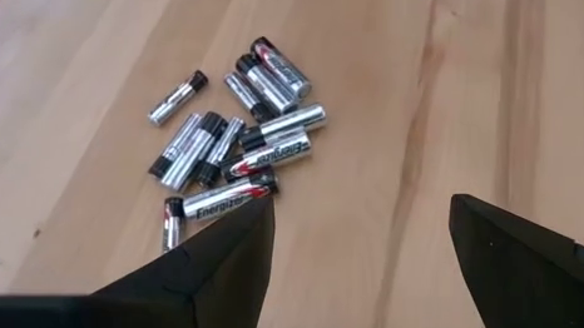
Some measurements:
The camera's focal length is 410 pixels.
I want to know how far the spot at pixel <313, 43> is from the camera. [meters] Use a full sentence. Measured from the camera, the spot at pixel <313, 43> is 0.266 m away.
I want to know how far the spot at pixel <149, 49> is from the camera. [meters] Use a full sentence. Measured from the camera, the spot at pixel <149, 49> is 0.286 m away.
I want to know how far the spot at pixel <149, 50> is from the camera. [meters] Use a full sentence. Measured from the camera, the spot at pixel <149, 50> is 0.285 m away.
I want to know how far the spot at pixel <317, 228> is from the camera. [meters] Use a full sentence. Measured from the camera, the spot at pixel <317, 228> is 0.213 m away.
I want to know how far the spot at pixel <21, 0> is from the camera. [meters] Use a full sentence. Measured from the camera, the spot at pixel <21, 0> is 0.330 m away.
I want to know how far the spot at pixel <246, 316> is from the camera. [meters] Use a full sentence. Measured from the camera, the spot at pixel <246, 316> is 0.085 m away.
